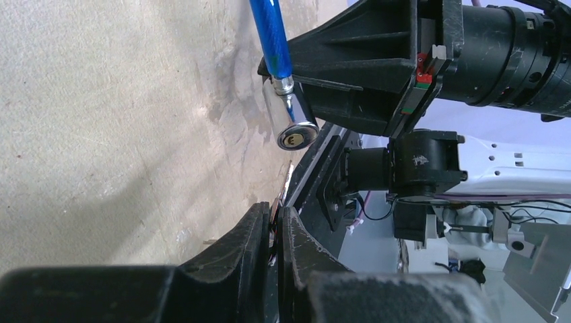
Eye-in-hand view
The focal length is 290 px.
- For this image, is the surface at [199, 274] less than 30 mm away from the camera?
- no
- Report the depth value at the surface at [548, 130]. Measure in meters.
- Its depth is about 0.553 m.
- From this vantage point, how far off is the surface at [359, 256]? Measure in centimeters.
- About 50.2 cm from the camera.
